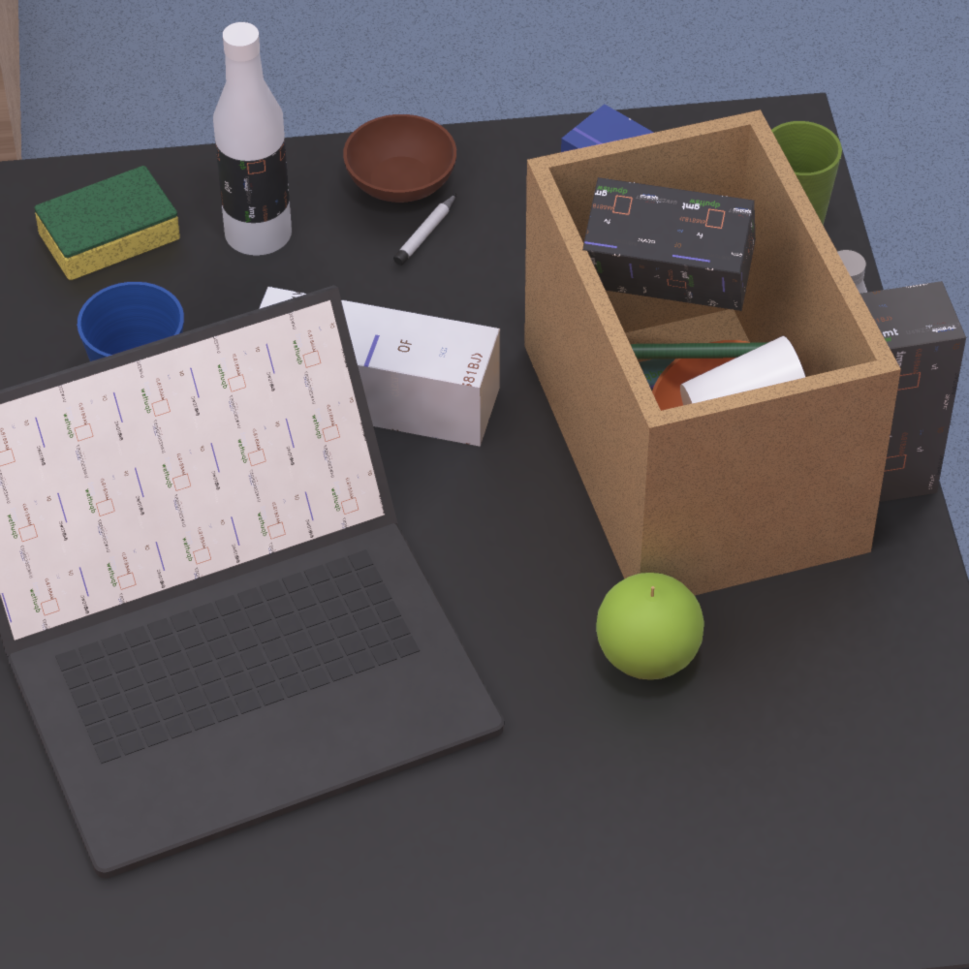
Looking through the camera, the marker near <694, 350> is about 2.26 meters away.
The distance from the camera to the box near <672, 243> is 2.20 meters.
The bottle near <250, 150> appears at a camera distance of 2.41 meters.
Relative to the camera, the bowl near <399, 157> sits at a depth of 2.58 meters.
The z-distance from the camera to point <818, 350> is 2.26 meters.
